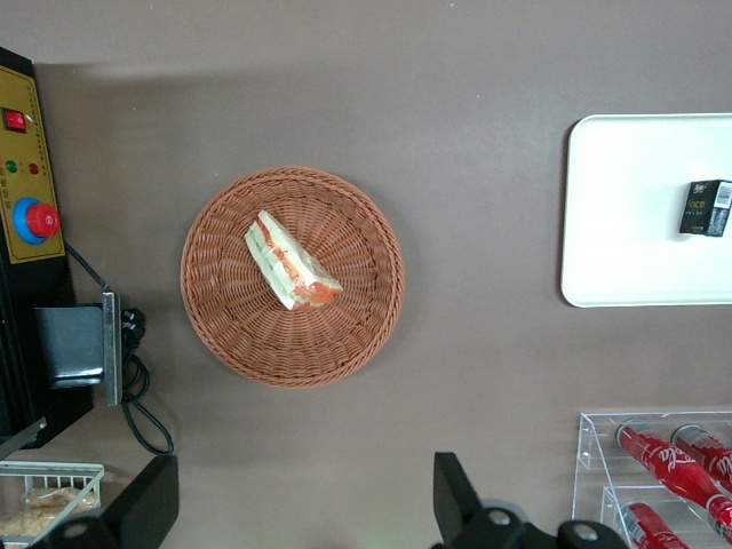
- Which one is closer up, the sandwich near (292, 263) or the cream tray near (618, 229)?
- Looking at the sandwich near (292, 263) and the cream tray near (618, 229), what sits nearer the lens is the sandwich.
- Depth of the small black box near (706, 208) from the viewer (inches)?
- The estimated depth of the small black box near (706, 208) from the camera is 23.0 inches.
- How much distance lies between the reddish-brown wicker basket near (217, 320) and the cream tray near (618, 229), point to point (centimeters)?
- Straight-line distance, the reddish-brown wicker basket near (217, 320) to the cream tray near (618, 229): 57.3 centimeters.
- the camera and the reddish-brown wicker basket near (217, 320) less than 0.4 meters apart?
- No.
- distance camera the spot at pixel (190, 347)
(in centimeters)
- Looking through the camera, the spot at pixel (190, 347) is about 65.3 centimeters away.
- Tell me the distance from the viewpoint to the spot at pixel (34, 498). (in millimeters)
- Relative to the camera, the spot at pixel (34, 498) sits at a depth of 667 millimeters.
